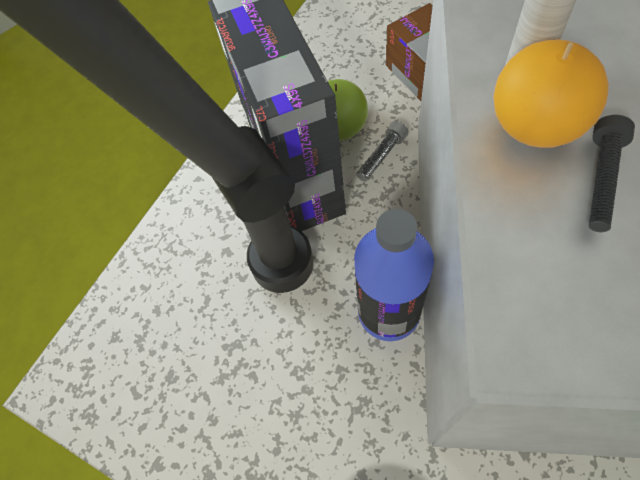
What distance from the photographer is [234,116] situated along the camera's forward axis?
68.8 cm

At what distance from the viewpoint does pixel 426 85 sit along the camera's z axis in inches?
21.38

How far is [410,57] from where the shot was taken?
635mm

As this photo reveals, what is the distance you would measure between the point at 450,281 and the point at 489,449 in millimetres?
216

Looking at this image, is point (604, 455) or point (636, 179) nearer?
point (636, 179)

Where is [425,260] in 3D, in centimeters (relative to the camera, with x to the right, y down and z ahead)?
(8.4, 1.6, 41.3)

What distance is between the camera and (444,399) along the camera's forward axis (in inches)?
14.71

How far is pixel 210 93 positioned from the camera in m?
1.957

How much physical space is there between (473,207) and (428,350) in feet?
0.673

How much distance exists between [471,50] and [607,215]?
0.534 ft

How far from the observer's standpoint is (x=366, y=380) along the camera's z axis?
51.7 centimetres

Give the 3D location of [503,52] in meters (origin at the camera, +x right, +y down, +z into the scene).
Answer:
(0.135, -0.138, 0.381)

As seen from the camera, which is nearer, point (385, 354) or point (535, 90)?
point (535, 90)

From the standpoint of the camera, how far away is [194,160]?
35.6 cm

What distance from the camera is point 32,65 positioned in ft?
6.935

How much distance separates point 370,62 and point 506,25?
33.4cm

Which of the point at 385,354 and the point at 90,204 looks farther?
the point at 90,204
